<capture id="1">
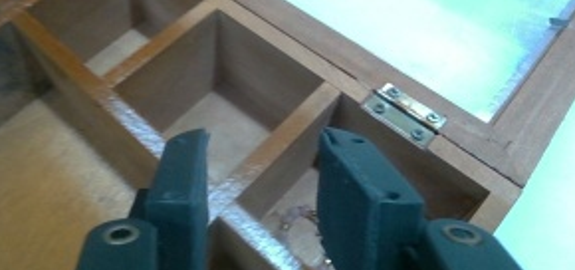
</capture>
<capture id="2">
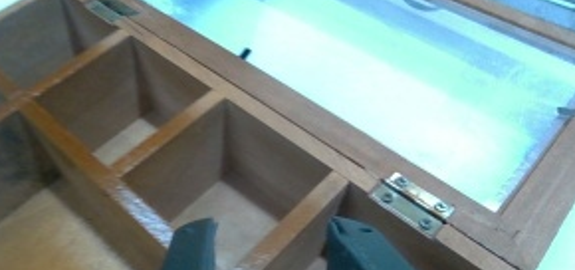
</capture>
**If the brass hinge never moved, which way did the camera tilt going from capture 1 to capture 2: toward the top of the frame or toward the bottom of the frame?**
Toward the top of the frame.

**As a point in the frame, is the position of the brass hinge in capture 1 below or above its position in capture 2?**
Above.

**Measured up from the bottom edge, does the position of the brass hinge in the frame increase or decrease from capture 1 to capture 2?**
Decrease.

